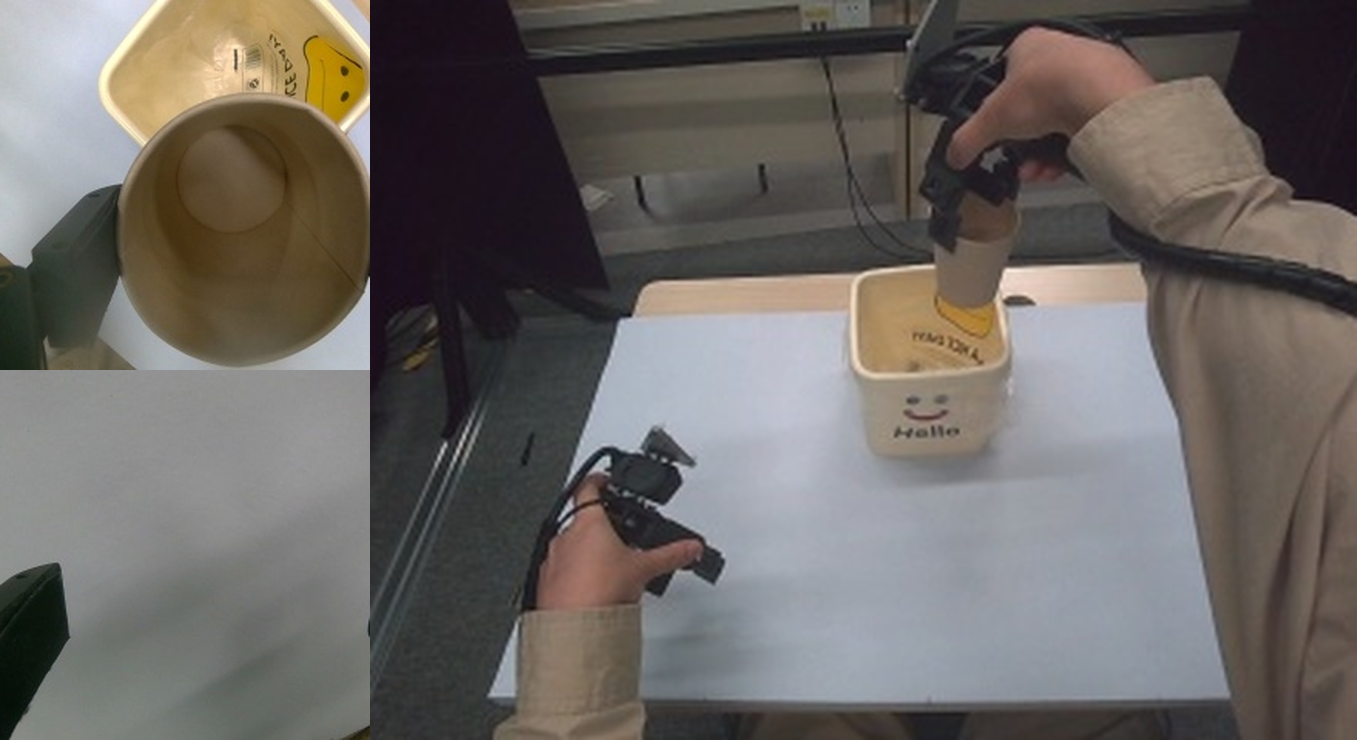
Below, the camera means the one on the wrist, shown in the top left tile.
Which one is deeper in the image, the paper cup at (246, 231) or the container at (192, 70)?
the container
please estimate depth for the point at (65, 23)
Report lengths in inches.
about 14.8 in
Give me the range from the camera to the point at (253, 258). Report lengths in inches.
about 6.1 in
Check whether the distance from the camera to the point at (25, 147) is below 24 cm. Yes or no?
no
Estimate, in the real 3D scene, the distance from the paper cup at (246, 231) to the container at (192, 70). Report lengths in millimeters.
about 245 mm
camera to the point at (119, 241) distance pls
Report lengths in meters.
about 0.089 m
